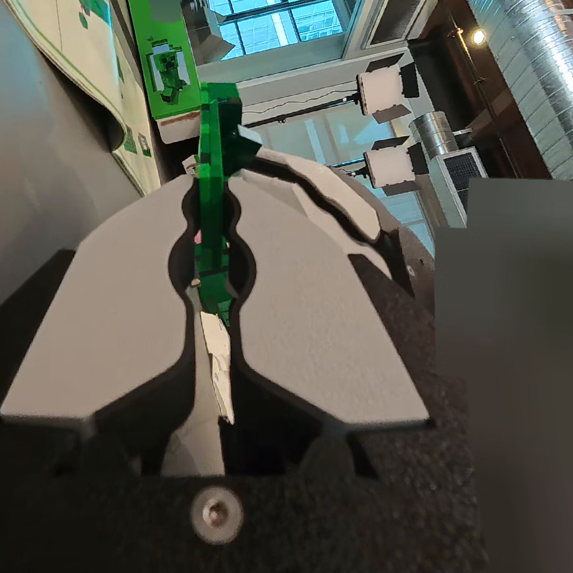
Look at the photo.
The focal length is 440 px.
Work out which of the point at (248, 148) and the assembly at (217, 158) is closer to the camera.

assembly at (217, 158)

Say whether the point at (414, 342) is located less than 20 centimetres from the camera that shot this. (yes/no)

yes

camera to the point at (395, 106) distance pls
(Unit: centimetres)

225.8

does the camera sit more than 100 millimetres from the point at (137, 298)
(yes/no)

no

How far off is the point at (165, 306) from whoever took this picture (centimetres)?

8.1

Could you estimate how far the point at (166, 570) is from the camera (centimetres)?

5.0

